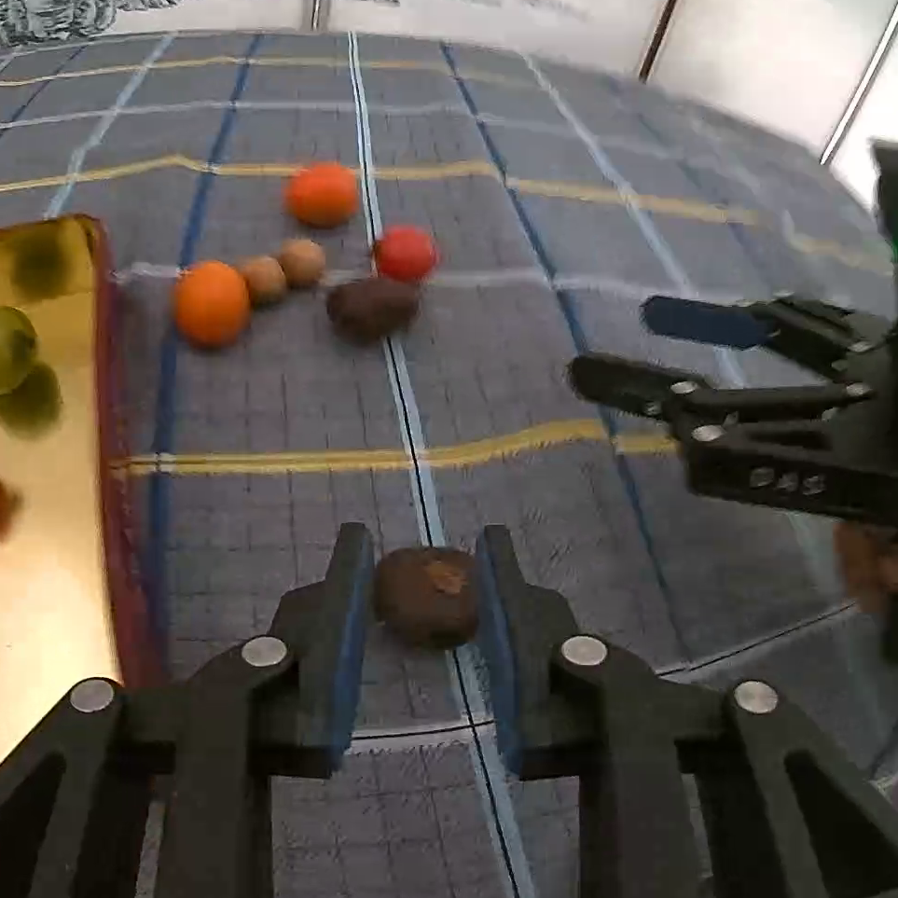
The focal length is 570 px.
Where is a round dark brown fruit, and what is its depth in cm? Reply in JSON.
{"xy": [421, 588], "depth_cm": 17.3}
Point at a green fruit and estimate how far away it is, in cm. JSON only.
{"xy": [2, 337], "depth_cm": 19.3}
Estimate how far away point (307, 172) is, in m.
0.30
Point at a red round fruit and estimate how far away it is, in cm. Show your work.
Location: (407, 252)
Edges: (373, 254), (437, 254)
Apparent size = 437 - 373 = 64 px
True size ≈ 3.3 cm
Distance = focal length · true size / apparent size = 570 · 3.3 / 64 = 29.4 cm
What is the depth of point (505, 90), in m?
0.51
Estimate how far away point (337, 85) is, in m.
0.45
